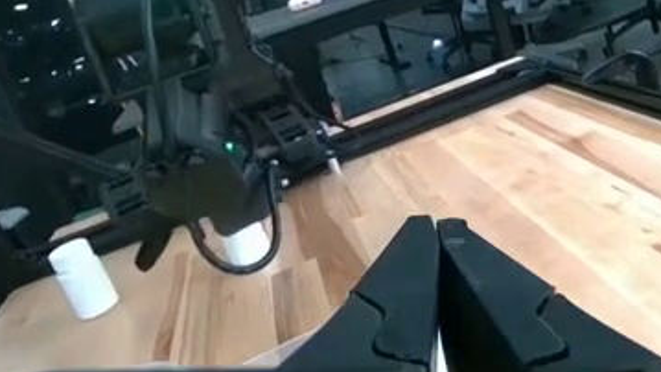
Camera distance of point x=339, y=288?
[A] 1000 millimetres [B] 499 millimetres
B
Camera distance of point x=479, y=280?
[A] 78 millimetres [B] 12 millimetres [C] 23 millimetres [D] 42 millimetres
A
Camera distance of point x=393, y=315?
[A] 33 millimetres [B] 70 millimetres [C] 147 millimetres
B
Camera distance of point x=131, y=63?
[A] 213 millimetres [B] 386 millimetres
B
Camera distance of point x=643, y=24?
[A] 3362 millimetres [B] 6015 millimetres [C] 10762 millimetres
A
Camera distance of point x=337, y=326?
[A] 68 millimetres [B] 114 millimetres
A
